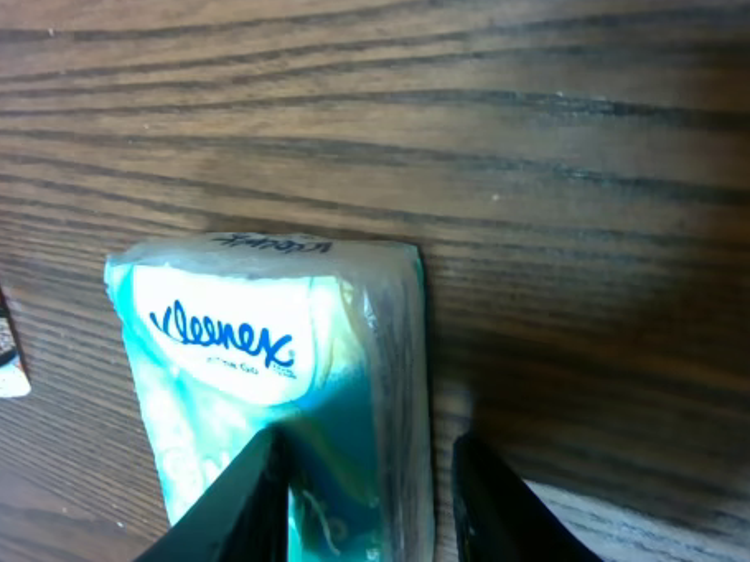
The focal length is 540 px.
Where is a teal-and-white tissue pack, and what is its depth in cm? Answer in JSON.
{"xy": [276, 320], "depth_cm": 8.4}
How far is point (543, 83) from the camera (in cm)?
7.6
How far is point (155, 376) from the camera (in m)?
0.101
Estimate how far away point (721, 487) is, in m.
0.081
